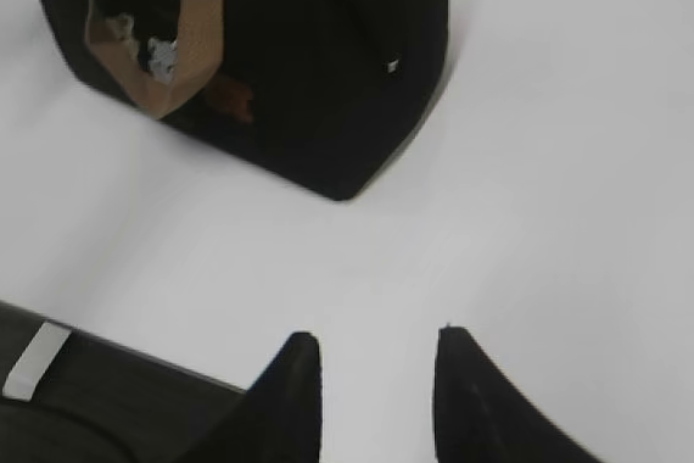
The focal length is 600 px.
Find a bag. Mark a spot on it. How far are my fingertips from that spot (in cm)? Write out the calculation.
Where the fingertips would meet: at (379, 378), depth ≈ 12.1 cm
Bag: at (307, 79), depth ≈ 33.5 cm
Ahead = object depth − fingertip depth = 33.5 − 12.1 = 21.4 cm
Right of the fingertips ≈ -4.2 cm
Down from the fingertips ≈ -12.3 cm
Distance = √(ahead² + right² + down²) = √(21.4² + (-4.2)² + (-12.3)²) = 25.0 cm
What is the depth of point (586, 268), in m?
0.371
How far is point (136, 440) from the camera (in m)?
1.113
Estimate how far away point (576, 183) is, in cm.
40.5
